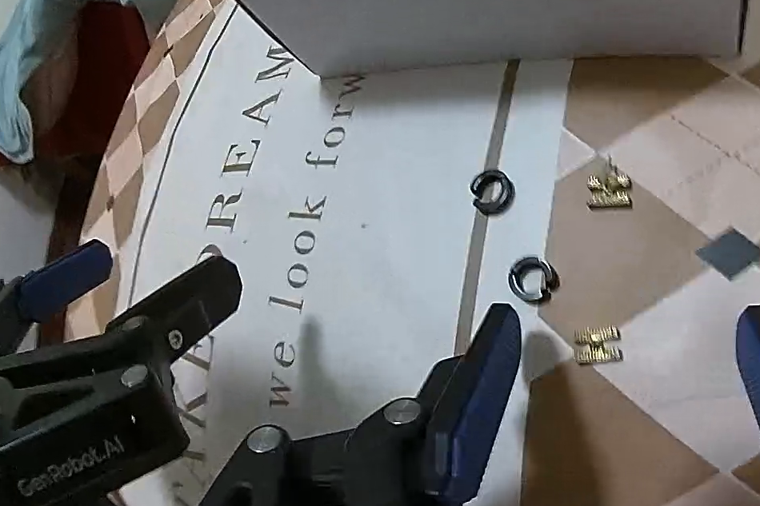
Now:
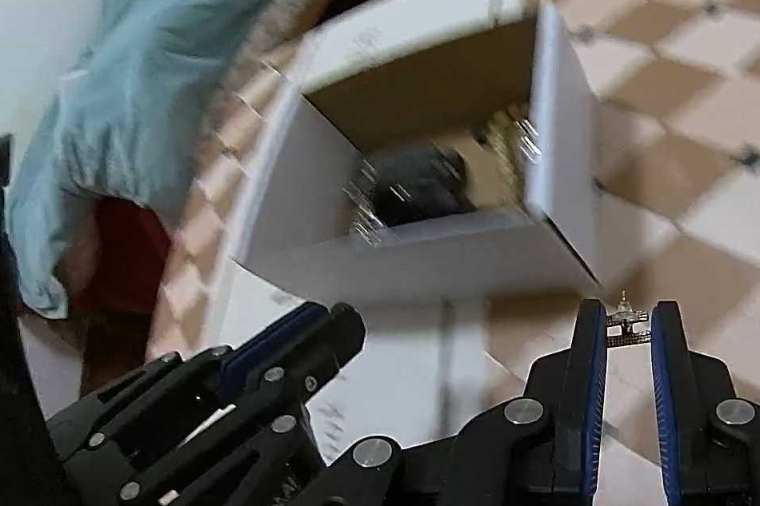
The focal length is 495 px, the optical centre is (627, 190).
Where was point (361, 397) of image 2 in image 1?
[355, 192]
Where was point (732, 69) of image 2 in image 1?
out of view
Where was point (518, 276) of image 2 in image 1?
[645, 16]
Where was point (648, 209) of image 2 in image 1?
out of view
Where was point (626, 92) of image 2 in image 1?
out of view
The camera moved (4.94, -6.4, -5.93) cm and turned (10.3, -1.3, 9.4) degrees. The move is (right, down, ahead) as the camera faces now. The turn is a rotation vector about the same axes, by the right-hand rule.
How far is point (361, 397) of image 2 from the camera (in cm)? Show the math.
In image 1: (355, 192)
Lens distortion: too large to triangulate
Estimated depth ≈ 21.6 cm
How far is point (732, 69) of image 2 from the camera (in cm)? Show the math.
In image 1: out of view, so can't triangulate
Estimated depth ≈ 27.0 cm
